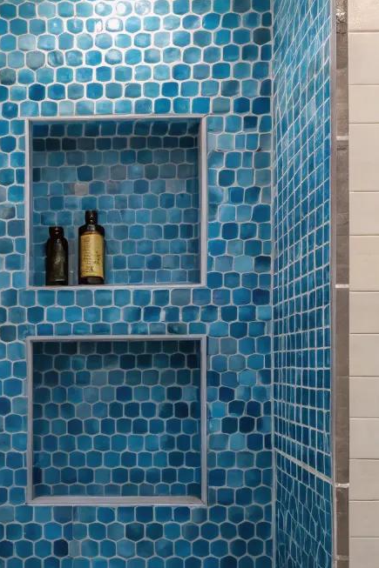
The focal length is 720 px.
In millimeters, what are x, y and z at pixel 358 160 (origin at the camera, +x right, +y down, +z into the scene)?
(296, -211, 1362)

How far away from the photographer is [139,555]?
69.7 inches

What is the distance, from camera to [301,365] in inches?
61.2

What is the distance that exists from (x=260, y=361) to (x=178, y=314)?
0.80ft

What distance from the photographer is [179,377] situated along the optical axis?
1.96 meters

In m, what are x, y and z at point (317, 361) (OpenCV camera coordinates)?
(0.25, 0.16, 1.42)

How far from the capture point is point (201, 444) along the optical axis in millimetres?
1862

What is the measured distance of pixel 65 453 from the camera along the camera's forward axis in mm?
1890

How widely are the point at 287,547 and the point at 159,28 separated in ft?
4.37

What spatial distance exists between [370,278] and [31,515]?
103 cm

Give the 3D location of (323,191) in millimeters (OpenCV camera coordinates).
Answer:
(249, -166, 1430)

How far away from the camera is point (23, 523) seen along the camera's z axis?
1752 millimetres

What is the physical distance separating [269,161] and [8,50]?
723mm

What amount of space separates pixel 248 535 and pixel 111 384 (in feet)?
1.77

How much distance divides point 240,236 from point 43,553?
3.16 feet

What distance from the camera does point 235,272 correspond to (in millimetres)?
1887

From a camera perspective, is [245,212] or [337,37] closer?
[337,37]

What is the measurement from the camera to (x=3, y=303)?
1825mm

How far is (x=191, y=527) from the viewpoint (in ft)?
5.88

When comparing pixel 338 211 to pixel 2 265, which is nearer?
pixel 338 211

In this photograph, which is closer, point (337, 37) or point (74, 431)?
point (337, 37)
